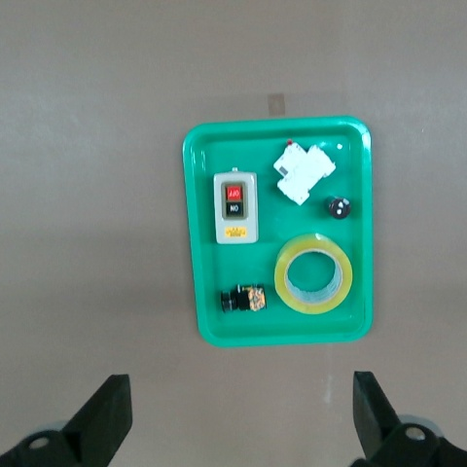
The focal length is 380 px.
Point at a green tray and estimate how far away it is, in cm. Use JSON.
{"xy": [202, 322], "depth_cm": 57.1}
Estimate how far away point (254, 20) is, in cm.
51.9
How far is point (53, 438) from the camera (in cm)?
10.6
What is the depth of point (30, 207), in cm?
57.0
